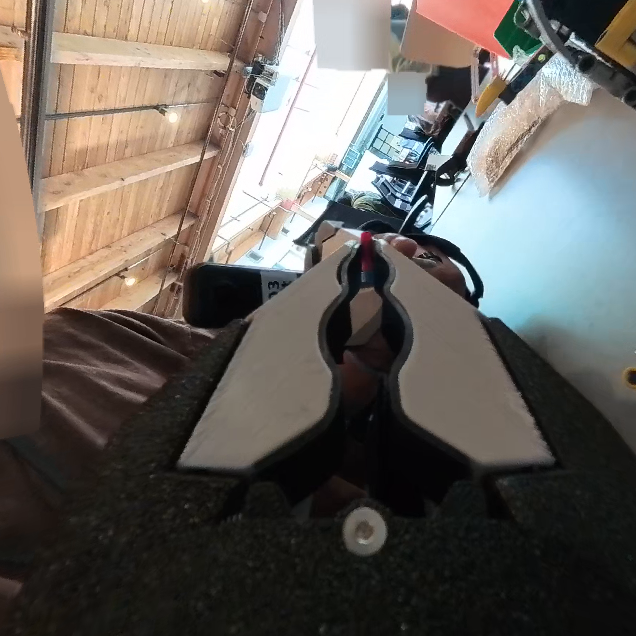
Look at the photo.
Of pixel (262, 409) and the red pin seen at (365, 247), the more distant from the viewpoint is the red pin seen at (365, 247).
